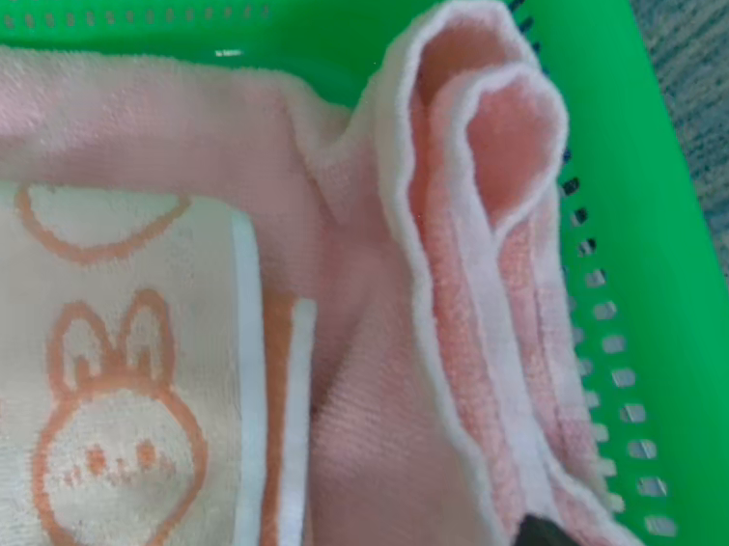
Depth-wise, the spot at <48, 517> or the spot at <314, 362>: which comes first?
spot at <48, 517>

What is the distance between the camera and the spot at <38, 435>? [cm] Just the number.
16.3

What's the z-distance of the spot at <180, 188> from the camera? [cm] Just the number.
20.1

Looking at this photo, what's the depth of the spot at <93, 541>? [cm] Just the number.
15.7

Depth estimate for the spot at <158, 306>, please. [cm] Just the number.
16.8

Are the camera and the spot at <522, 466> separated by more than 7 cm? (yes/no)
yes

